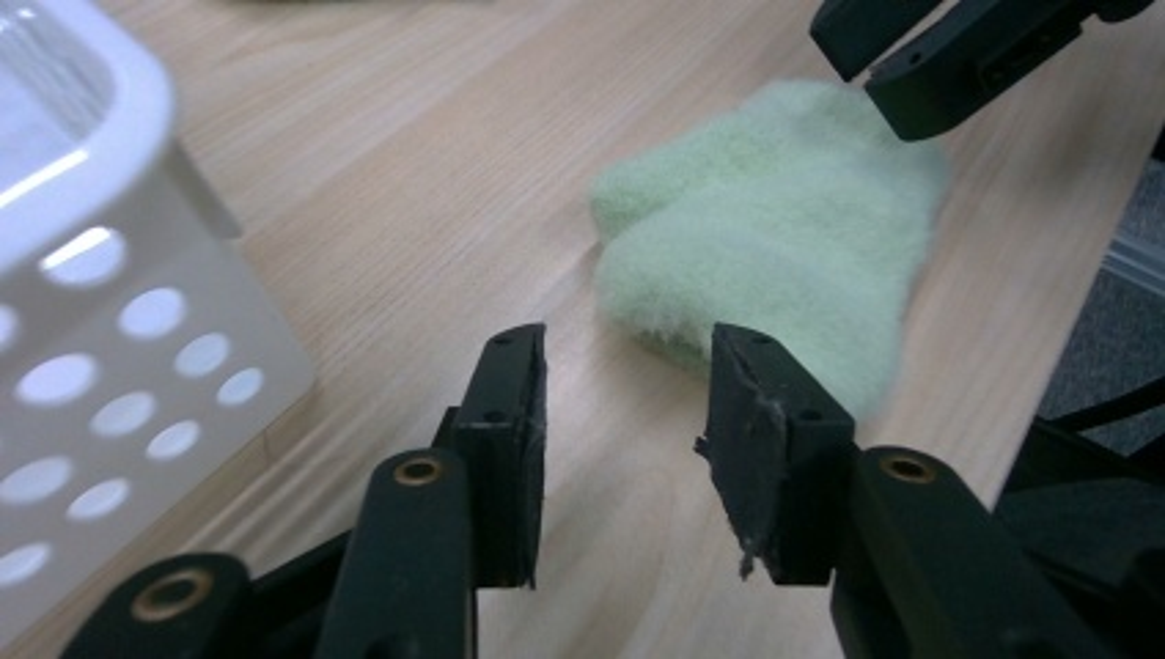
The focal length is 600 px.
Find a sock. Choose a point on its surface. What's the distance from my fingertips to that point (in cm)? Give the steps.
Where the fingertips would meet: at (633, 369), depth ≈ 11.4 cm
Sock: at (776, 234), depth ≈ 13.8 cm
Ahead = object depth - fingertip depth = 13.8 - 11.4 = 2.4 cm
Right of the fingertips ≈ 3.5 cm
Down from the fingertips ≈ -2.9 cm
Total distance = √(ahead² + right² + down²) = √(2.4² + 3.5² + (-2.9)²) = 5.1 cm
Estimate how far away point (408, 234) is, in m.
0.166
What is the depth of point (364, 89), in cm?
19.5
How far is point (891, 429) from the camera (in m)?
0.142
